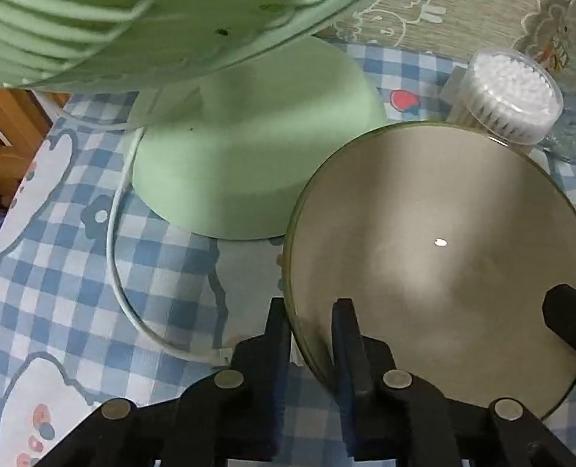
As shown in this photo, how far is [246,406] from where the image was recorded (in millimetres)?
74

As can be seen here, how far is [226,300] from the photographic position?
18.1cm

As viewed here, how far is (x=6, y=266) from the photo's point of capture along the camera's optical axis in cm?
18.7

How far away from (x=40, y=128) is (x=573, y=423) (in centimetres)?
61.0

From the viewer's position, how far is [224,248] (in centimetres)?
19.3

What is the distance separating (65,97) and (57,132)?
10.8 centimetres

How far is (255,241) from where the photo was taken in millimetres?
195

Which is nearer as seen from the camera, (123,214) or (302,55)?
(123,214)

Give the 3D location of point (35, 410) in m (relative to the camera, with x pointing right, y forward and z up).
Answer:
(-0.142, 0.151, -0.101)

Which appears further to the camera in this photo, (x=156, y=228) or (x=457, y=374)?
(x=156, y=228)

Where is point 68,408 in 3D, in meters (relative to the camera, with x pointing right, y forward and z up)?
(-0.118, 0.154, -0.095)

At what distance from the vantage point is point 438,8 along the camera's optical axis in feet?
0.726

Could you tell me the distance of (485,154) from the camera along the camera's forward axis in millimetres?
140

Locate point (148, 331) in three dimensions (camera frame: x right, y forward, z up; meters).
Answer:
(-0.072, 0.174, -0.051)

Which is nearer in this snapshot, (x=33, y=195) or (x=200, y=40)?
(x=200, y=40)

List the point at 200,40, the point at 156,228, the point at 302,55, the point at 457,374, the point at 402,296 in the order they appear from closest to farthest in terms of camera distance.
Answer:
the point at 200,40 → the point at 457,374 → the point at 402,296 → the point at 156,228 → the point at 302,55

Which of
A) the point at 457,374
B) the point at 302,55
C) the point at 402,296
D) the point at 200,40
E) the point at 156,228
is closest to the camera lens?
the point at 200,40

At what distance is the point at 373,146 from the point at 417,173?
0.025 metres

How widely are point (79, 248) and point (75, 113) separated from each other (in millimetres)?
121

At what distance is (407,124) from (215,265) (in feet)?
0.385

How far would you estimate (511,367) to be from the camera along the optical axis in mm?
120

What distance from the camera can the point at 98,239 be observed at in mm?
195

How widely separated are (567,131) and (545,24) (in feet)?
0.314
